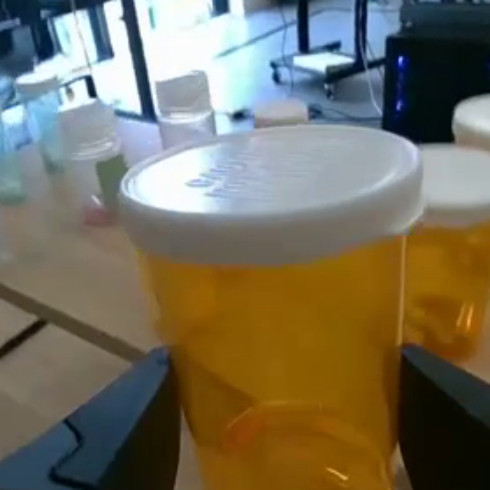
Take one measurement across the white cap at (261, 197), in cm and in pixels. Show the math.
Actual size ≈ 4.3 cm
Endpoints: (121, 212), (420, 182)
Size in pixels = √((420 − 121)² + (212 − 182)²) = 301 px
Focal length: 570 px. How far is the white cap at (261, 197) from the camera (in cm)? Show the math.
Distance from the camera = focal length × actual size ÷ size in pixels = 570 × 4.3 ÷ 301 = 8.1 cm
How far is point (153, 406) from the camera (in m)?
0.082
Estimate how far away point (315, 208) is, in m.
0.074
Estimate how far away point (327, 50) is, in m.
3.651
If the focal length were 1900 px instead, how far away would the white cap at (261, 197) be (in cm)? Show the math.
Distance from the camera = focal length × actual size ÷ size in pixels = 1900 × 4.3 ÷ 301 = 27.1 cm
